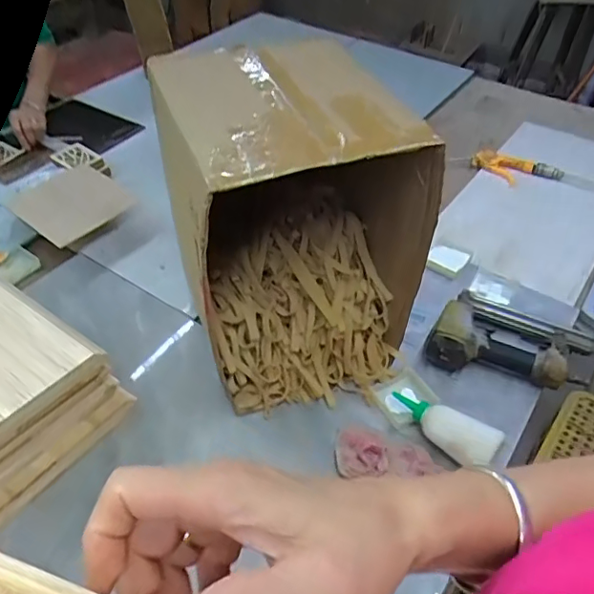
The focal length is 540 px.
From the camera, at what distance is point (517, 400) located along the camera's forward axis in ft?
2.54

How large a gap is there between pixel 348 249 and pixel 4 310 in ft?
1.52

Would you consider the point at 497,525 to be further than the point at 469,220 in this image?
No

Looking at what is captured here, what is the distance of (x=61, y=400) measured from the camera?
65.1cm

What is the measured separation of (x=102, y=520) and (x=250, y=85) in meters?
0.51

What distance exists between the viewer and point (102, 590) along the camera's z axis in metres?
0.21

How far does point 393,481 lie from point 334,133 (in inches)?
15.10

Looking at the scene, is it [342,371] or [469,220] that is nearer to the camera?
[342,371]

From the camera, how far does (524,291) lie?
0.90 metres

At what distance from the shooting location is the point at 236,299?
717 mm

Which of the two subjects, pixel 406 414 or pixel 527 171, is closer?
pixel 406 414

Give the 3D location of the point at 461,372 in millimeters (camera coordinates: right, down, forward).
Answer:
(250, 115, 814)

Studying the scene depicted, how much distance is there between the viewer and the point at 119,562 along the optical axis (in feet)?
0.71

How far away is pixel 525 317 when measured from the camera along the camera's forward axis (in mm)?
863

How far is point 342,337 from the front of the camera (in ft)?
2.46

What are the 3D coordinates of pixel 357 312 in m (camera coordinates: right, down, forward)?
(0.084, 0.022, 0.740)

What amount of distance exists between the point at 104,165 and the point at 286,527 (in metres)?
1.03

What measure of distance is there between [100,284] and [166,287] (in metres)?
0.11

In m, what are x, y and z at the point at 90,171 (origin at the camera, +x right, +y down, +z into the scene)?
(-0.398, -0.242, 1.034)

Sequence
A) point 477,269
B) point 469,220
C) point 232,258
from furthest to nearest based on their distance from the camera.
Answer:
point 469,220, point 477,269, point 232,258

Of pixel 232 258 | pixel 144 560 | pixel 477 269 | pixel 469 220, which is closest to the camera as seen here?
pixel 144 560

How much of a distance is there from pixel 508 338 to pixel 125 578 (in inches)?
28.37

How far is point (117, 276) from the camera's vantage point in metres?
0.93
